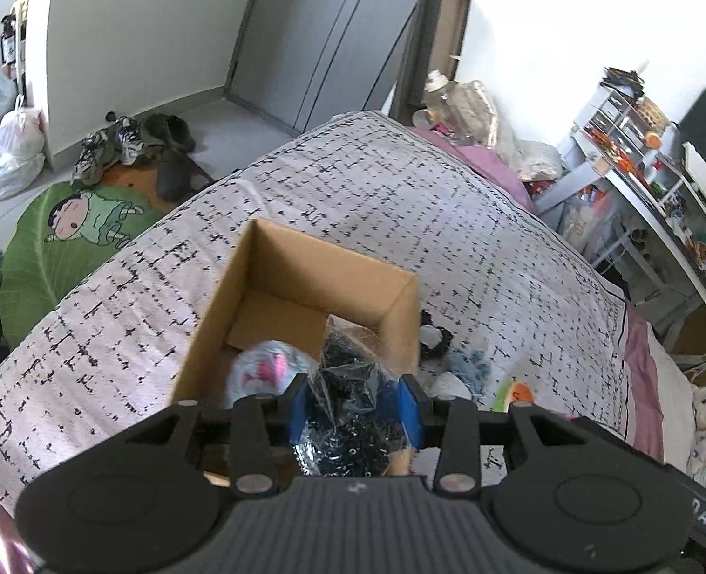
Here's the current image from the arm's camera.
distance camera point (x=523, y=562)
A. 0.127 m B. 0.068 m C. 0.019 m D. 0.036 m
D. 0.036 m
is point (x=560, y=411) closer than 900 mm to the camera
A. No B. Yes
B. Yes
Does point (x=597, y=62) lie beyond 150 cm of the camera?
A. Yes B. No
B. No
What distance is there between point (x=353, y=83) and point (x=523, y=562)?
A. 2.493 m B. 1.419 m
B. 1.419 m
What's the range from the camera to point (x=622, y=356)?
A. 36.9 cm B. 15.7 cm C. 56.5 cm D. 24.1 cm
C. 56.5 cm
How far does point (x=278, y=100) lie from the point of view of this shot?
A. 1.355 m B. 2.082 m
A. 1.355 m
